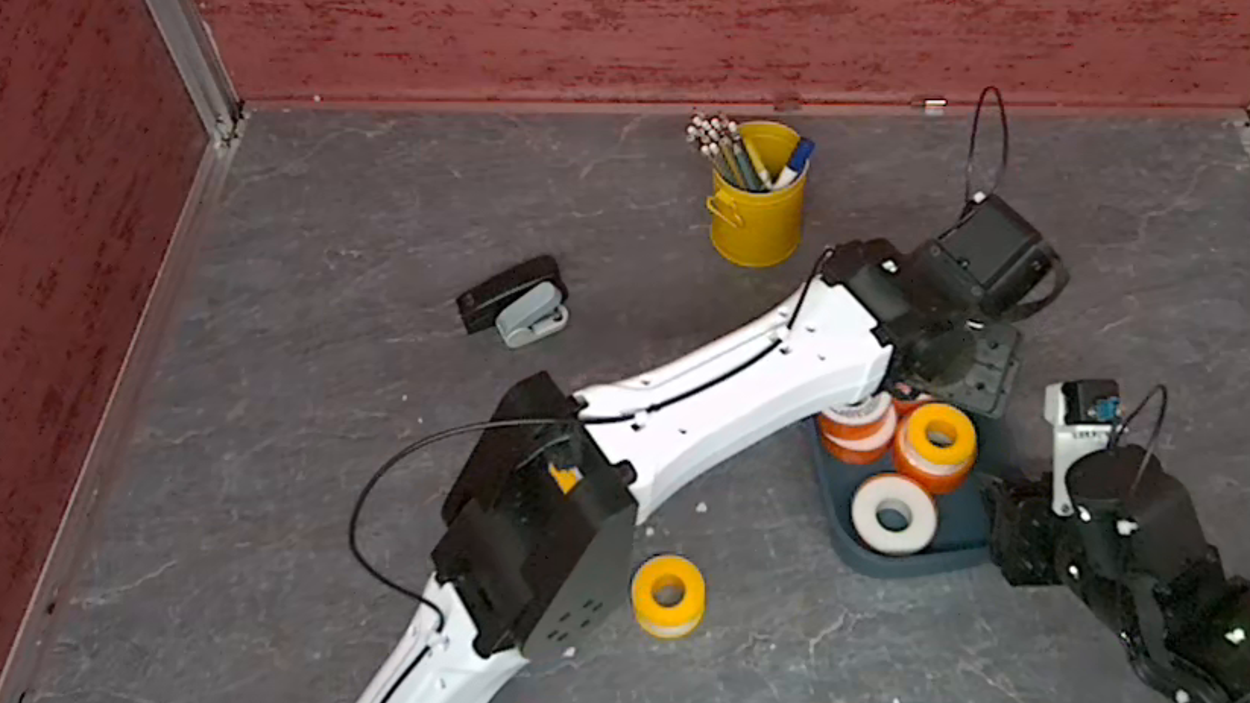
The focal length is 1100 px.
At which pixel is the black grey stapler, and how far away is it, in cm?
(527, 305), 101.9 cm
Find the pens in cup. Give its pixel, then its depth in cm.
(717, 135), 97.9 cm
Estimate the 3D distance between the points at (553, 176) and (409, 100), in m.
0.217
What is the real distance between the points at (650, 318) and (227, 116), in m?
0.570
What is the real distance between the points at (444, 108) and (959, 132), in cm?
58.0
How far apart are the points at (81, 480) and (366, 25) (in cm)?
52.5
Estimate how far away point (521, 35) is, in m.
1.188
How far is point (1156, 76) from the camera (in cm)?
123.8
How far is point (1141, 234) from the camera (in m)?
1.133
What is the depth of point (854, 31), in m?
1.183
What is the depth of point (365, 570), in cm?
54.0
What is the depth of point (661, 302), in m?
1.078
